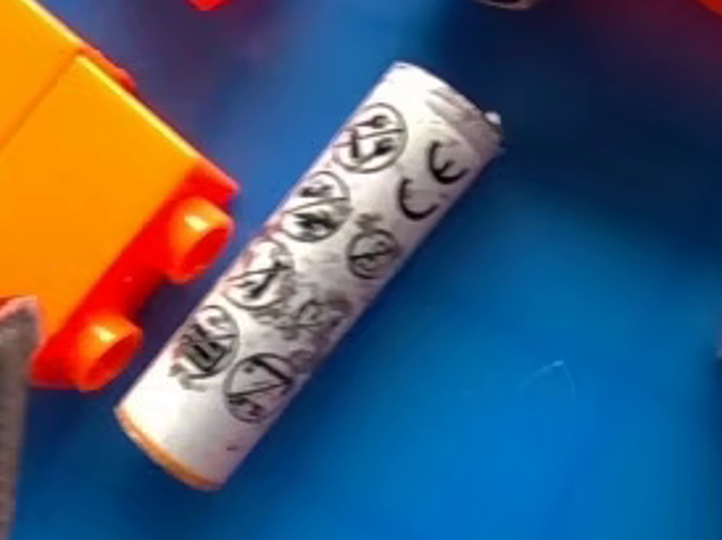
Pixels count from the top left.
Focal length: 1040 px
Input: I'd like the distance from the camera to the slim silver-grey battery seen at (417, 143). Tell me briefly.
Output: 0.099 m from the camera.
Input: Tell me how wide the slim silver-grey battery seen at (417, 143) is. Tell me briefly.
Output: Around 0.013 m, I'd say.
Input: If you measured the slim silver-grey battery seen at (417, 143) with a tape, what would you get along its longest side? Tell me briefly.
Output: Looks like 0.046 m.
